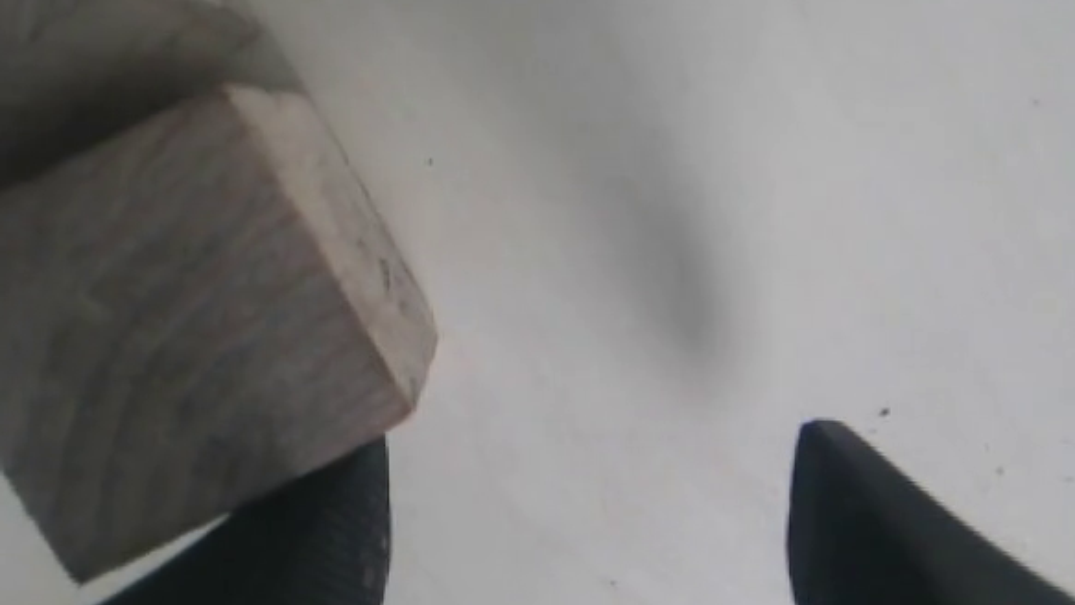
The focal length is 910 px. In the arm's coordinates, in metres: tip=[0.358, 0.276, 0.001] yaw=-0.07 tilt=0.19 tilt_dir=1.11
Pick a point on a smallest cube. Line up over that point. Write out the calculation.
Smallest cube: pixel (176, 325)
Spot straight below the gripper: (585, 428)
Offset right in the image ≈ -0.046 m
Offset up in the image ≈ 0.028 m
Image right, in the arm's axes = (cos(yaw), sin(yaw)) = (cos(-0.07), sin(-0.07)) = (0.998, -0.070)
Image up, in the arm's axes = (-sin(yaw), cos(yaw)) = (0.070, 0.998)
Move = offset right · image right + offset up · image up = -0.046 · (0.998, -0.070) + 0.028 · (0.070, 0.998) = (-0.044, 0.031) m
New position = tip + move = (0.358, 0.276) + (-0.044, 0.031) = (0.314, 0.307) m
Distance to move = √((-0.044)² + 0.031²) = 0.054 m
Lined up to begin with (within 0.02 m)? 0.054 ≥ 0.02, so no
